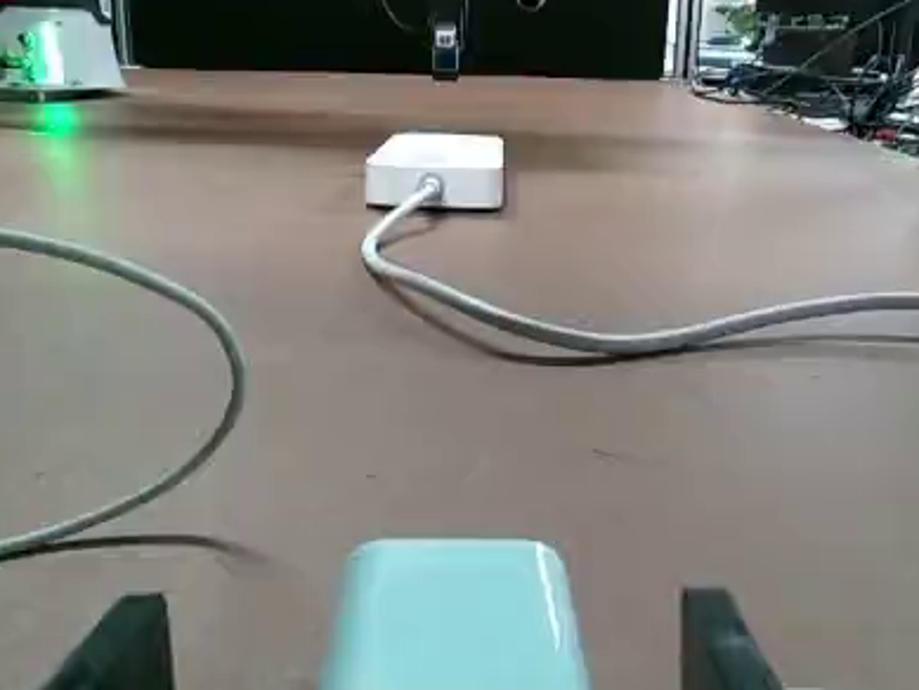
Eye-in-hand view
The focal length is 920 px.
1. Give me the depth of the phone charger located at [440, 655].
about 138 mm
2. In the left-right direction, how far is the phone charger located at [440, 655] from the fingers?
right by 2 mm
